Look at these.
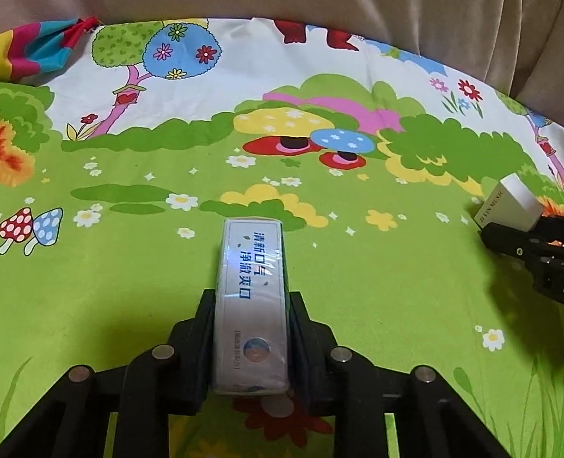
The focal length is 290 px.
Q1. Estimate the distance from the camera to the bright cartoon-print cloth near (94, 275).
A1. Looks like 12.5 centimetres.

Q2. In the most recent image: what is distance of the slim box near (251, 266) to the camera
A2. About 10.6 centimetres from the camera.

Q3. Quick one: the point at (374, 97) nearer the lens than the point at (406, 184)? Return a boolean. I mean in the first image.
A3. false

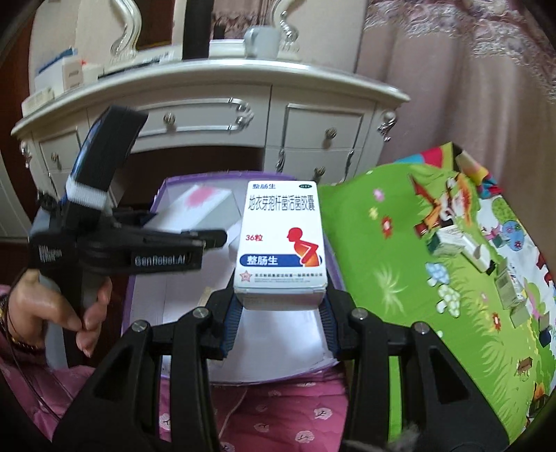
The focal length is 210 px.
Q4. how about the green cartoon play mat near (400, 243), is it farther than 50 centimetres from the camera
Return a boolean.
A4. false

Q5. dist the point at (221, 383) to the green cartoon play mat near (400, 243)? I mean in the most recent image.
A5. approx 28.9 centimetres

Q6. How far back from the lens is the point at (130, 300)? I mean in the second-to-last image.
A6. I'd say 12.1 centimetres.

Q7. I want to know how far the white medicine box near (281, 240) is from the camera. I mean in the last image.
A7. Roughly 10.2 centimetres from the viewpoint.

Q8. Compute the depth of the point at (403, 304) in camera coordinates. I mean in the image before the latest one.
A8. Roughly 13.7 centimetres from the viewpoint.

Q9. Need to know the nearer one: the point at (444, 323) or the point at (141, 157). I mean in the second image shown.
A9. The point at (444, 323) is nearer the lens.

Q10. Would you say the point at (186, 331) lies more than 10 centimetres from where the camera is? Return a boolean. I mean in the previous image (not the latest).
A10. false

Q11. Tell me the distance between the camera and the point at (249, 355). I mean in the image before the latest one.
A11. I'd estimate 8.6 centimetres.

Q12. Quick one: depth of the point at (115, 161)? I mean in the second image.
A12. It's 9.2 centimetres away.

